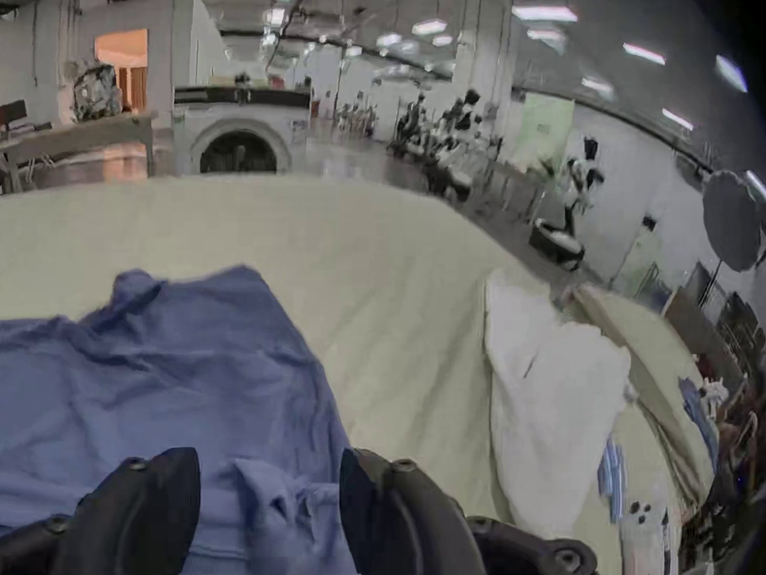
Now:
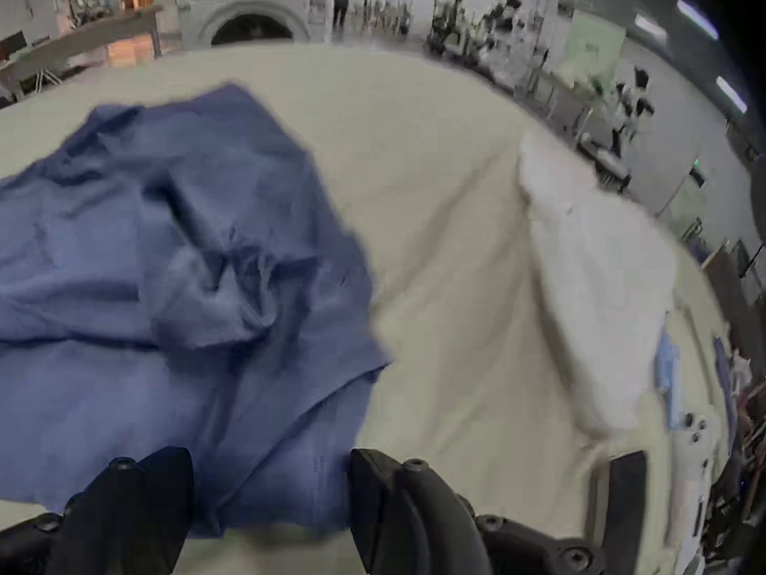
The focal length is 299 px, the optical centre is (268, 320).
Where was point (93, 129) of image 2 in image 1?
[121, 309]
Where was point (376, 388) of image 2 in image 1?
hidden
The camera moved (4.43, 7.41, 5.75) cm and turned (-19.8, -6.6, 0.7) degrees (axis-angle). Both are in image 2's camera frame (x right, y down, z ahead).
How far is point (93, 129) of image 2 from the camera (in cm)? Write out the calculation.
Match in image 1: (121, 309)
Lens distortion: too large to triangulate
Depth ≈ 20.7 cm
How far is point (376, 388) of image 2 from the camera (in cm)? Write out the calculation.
Match in image 1: hidden, so can't triangulate
Depth ≈ 12.8 cm
